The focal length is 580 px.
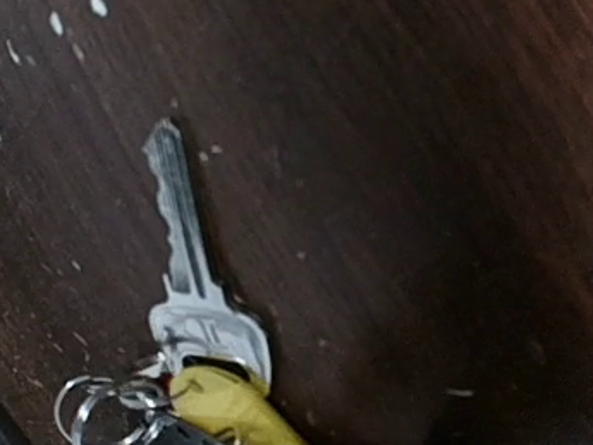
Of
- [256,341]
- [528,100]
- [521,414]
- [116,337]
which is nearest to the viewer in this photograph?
[528,100]

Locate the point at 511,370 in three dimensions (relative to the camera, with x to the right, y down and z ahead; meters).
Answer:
(0.030, 0.022, 0.077)

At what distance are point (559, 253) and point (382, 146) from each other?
26mm

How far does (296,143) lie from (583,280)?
4.2cm

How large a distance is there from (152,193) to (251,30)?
0.038 metres

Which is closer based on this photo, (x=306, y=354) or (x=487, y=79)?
(x=487, y=79)

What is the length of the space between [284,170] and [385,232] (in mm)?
17

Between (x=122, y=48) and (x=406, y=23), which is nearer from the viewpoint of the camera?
(x=406, y=23)

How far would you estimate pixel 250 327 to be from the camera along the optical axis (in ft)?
0.327

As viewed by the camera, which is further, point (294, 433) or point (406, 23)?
point (294, 433)

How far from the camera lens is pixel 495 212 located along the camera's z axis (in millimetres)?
67

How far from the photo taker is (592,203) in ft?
0.198

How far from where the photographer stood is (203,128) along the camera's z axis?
0.283 feet

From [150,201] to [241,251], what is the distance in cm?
2.0

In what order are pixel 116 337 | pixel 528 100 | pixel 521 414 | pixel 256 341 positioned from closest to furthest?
pixel 528 100 → pixel 521 414 → pixel 256 341 → pixel 116 337

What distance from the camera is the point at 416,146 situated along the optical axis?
0.069 metres

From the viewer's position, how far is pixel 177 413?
114mm

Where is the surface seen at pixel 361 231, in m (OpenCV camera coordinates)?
(0.009, 0.001, 0.079)

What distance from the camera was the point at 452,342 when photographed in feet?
0.262

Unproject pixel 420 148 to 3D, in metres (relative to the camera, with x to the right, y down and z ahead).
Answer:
(0.015, -0.009, 0.069)

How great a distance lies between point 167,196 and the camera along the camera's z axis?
9.4cm

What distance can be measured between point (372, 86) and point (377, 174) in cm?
1.2

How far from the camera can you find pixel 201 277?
0.099 metres
